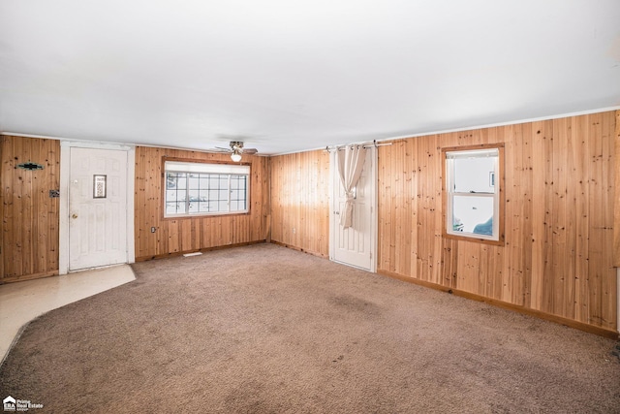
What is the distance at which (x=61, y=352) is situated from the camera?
8.85 ft

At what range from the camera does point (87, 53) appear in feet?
6.26

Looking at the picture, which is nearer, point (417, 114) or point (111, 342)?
point (111, 342)

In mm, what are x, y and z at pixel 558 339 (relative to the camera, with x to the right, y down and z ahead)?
(2566, 1370, 3029)

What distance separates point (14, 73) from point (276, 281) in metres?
3.79

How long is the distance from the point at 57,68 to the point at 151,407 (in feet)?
8.25

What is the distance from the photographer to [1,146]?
4.55 metres

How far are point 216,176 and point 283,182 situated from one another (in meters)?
1.65

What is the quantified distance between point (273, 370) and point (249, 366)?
0.72 feet

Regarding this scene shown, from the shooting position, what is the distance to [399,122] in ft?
12.6

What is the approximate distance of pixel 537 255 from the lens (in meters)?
3.54

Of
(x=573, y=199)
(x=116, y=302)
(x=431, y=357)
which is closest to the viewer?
(x=431, y=357)

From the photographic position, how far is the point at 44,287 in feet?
14.6

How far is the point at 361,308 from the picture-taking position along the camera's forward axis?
3.74 m

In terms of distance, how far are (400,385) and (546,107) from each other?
3.07 metres

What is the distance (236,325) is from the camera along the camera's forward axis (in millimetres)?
3262

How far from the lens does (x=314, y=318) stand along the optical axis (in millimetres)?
3447

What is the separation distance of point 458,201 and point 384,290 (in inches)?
70.4

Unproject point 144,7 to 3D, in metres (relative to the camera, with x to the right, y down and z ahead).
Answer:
(-0.79, -0.96, 1.41)

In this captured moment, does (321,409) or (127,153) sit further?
(127,153)

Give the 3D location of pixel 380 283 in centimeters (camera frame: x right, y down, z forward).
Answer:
(113, 124, 474)

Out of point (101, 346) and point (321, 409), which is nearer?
point (321, 409)

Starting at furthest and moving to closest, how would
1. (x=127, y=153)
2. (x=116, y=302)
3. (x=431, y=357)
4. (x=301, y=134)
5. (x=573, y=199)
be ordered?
(x=127, y=153) > (x=301, y=134) > (x=116, y=302) > (x=573, y=199) > (x=431, y=357)
